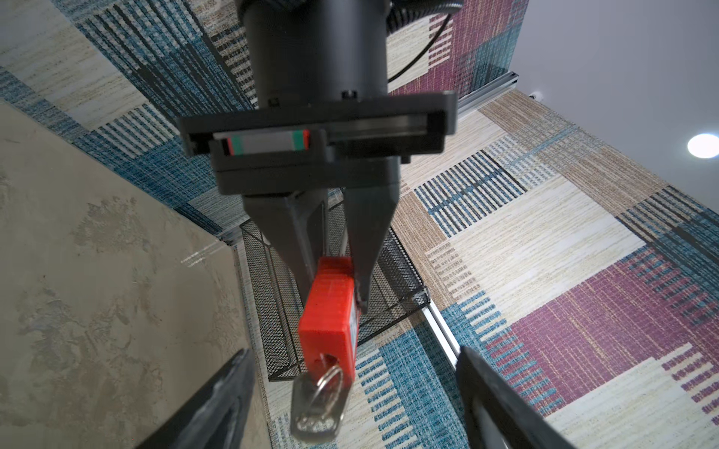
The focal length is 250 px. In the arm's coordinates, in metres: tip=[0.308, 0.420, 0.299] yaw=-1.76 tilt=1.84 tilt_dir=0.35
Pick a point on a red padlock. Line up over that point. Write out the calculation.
Red padlock: at (330, 311)
Going straight down, the gripper lands at: (307, 393)
Error right in the image ≈ -0.019 m (measured in the arm's xy plane; from this camera angle, the point appears right of the landing spot)
Error up in the image ≈ 0.008 m
Image right, in the arm's axes = (cos(yaw), sin(yaw)) = (cos(-1.76), sin(-1.76)) = (-0.188, -0.982)
Image up, in the arm's axes = (-sin(yaw), cos(yaw)) = (0.982, -0.188)
Move = error right × image right + error up × image up = -0.019 × (-0.188, -0.982) + 0.008 × (0.982, -0.188) = (0.011, 0.017) m
Goal = tip + move = (0.308, 0.420) + (0.011, 0.017) = (0.319, 0.437) m
Length of the move = √(0.011² + 0.017²) = 0.02025 m
Lined up already (within 0.02 m)? 0.02025 ≥ 0.02, so no
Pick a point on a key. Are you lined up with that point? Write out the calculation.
Key: at (316, 404)
Going straight down, the gripper lands at: (307, 393)
Error right in the image ≈ 0.006 m
Error up in the image ≈ 0.001 m
Image right, in the arm's axes = (cos(yaw), sin(yaw)) = (cos(-1.76), sin(-1.76)) = (-0.188, -0.982)
Image up, in the arm's axes = (-sin(yaw), cos(yaw)) = (0.982, -0.188)
Move = error right × image right + error up × image up = 0.006 × (-0.188, -0.982) + 0.001 × (0.982, -0.188) = (0.000, -0.006) m
Goal = tip + move = (0.308, 0.420) + (0.000, -0.006) = (0.308, 0.414) m
Length of the move = √(0.000² + (-0.006)²) = 0.006 m
Lined up (within 0.02 m)? 0.006 < 0.02, so yes
